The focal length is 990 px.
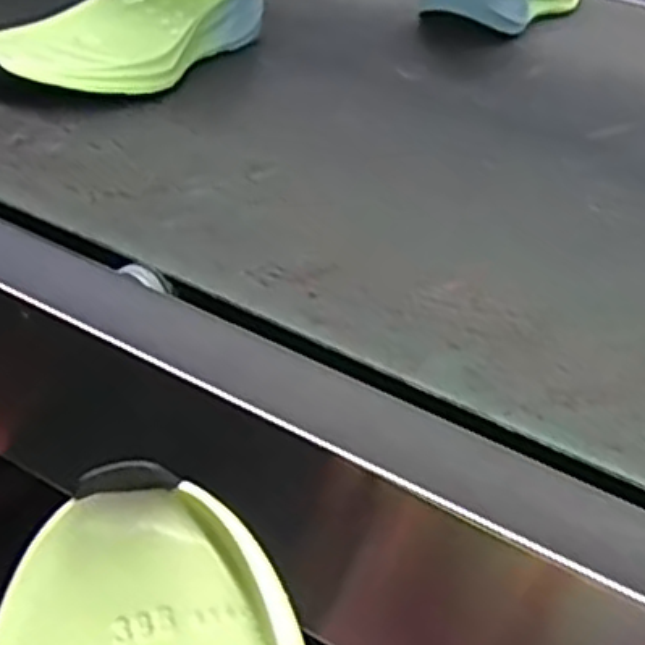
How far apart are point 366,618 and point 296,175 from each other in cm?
32.4

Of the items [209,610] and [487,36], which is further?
[487,36]

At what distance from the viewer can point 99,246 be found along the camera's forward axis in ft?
1.50

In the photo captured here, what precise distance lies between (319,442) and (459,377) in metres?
0.09

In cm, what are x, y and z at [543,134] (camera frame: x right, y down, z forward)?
(14.3, -12.1, 63.0)

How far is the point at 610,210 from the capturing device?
55.5 cm

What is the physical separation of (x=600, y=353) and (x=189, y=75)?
35.2 cm

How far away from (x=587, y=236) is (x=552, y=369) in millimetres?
134

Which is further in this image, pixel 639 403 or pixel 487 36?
pixel 487 36

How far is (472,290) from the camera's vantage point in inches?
17.97

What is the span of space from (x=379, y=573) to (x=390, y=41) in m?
0.40

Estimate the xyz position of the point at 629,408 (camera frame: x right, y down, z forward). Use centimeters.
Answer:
(12.3, 3.4, 39.3)

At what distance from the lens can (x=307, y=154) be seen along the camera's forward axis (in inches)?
21.85

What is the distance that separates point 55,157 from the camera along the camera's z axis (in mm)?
522

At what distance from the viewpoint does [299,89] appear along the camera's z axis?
2.053 ft

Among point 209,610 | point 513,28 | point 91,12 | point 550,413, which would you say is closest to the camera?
point 209,610

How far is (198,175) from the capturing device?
52.1cm

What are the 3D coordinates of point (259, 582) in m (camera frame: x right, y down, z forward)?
(-0.018, 0.076, 0.295)

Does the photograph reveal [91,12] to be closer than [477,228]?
No

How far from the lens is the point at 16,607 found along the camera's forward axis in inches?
11.65

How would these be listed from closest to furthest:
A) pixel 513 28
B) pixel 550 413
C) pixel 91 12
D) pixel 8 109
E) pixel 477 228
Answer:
pixel 550 413 → pixel 477 228 → pixel 8 109 → pixel 91 12 → pixel 513 28

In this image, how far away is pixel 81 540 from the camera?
296 millimetres

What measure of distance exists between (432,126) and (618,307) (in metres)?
0.20
